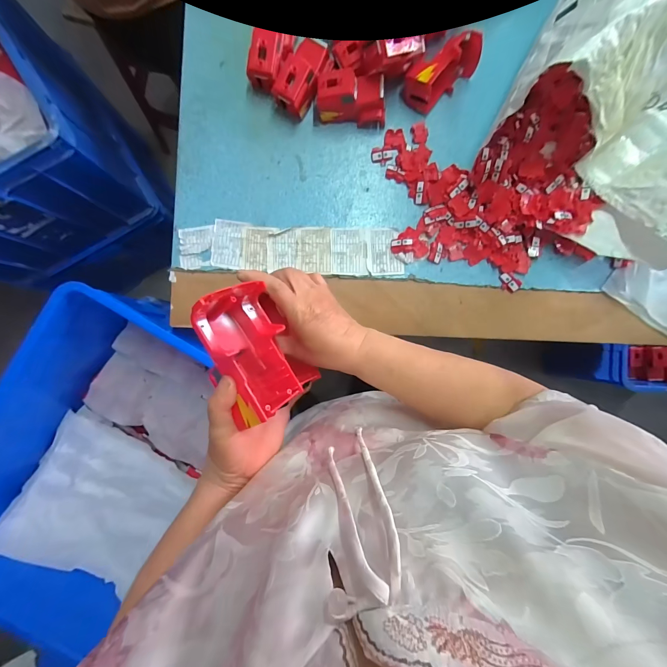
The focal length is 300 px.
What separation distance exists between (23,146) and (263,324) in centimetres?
70.2

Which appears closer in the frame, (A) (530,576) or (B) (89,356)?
(A) (530,576)

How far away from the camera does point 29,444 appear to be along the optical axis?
2.105 feet

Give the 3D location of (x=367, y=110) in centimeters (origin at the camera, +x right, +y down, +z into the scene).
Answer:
(5.9, -39.0, 52.7)

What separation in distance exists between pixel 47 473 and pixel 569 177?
1193mm

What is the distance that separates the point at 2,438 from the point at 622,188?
1.184 meters

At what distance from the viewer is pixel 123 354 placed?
72.7cm

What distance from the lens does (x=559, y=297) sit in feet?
1.826

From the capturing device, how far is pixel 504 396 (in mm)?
284

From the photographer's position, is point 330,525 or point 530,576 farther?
point 330,525

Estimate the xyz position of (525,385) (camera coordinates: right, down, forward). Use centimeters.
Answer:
(18.4, 5.0, 29.0)

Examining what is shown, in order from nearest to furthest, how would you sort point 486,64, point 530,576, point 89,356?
point 530,576 < point 486,64 < point 89,356

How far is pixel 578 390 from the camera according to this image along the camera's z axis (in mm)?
1112

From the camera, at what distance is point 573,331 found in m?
0.569

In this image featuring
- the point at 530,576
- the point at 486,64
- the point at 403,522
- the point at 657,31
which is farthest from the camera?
the point at 486,64

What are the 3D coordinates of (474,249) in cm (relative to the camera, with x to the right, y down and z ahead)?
(25.4, -15.2, 54.4)

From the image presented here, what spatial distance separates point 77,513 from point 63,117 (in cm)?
84.3

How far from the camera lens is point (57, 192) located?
2.233 feet

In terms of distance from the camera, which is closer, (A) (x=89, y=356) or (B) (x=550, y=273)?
(B) (x=550, y=273)

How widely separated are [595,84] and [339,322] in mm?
442

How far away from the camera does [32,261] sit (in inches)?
33.49

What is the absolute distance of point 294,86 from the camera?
19.82 inches

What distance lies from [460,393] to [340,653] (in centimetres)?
21.9
